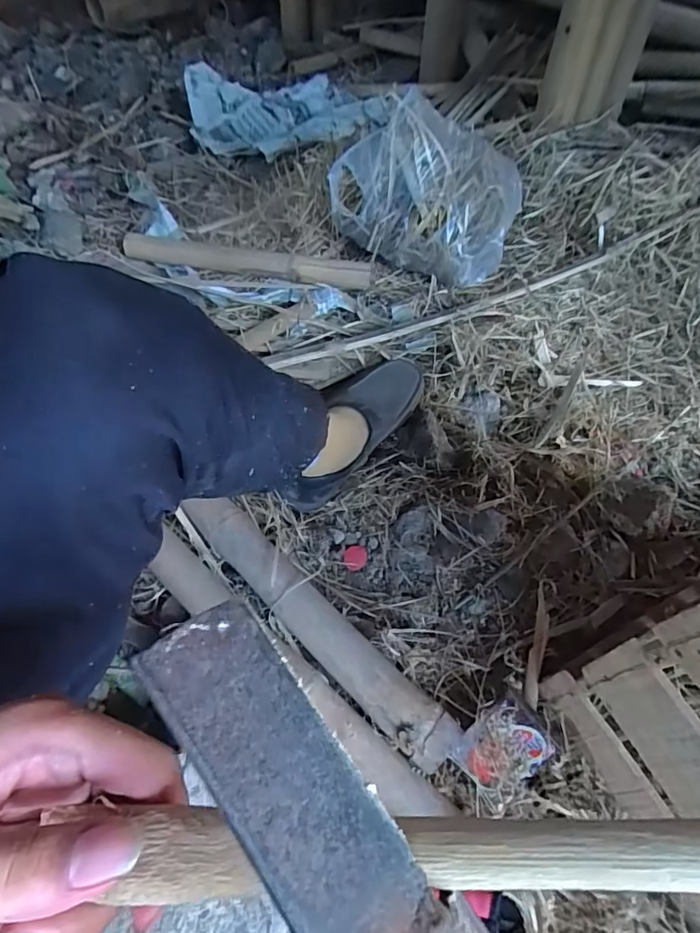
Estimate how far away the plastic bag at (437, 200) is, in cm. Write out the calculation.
Edges: (342, 155), (499, 265)
Real size ≈ 31.1 cm
Apparent size = √((499 − 342)² + (265 − 155)²) = 192 px
Focal length ≈ 510 px
Depth = focal length × real size / apparent size = 510 × 31.1 / 192 = 82.6 cm
